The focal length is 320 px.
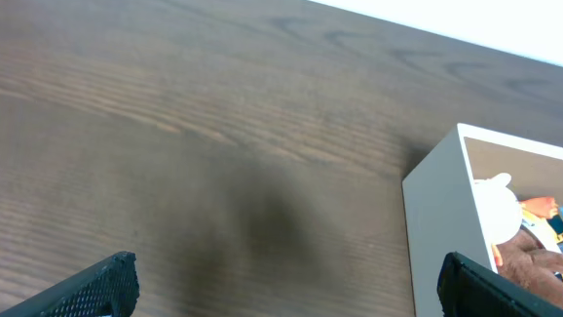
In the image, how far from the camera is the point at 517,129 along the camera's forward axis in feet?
1.475

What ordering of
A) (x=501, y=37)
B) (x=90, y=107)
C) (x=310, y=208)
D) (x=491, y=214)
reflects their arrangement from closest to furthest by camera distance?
(x=491, y=214), (x=310, y=208), (x=90, y=107), (x=501, y=37)

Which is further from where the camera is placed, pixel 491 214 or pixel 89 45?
pixel 89 45

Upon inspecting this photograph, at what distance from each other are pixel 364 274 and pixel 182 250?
16.3 centimetres

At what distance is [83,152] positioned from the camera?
30.4 centimetres

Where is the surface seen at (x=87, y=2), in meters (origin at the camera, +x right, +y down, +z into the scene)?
(-0.270, -0.216, 0.436)

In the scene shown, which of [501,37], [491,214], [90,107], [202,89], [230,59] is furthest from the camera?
[501,37]

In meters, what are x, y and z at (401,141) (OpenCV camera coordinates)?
(0.150, -0.021, 0.391)

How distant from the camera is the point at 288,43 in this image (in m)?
0.466

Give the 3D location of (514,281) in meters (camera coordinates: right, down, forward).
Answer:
(0.175, 0.092, 0.233)

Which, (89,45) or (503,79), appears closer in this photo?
(89,45)

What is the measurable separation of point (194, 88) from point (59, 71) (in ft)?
0.490

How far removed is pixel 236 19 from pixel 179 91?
0.177 meters

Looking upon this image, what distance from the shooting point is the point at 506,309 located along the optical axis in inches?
2.54

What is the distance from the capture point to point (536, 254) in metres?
0.233

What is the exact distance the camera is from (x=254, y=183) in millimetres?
319

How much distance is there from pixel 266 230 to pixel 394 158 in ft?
0.595

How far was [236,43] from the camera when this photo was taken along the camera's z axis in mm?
444

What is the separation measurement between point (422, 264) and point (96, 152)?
1.045ft

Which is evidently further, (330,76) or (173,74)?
(330,76)

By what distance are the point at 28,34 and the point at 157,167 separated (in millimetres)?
254

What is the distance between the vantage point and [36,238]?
0.831 ft

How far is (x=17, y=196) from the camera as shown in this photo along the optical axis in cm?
26.9
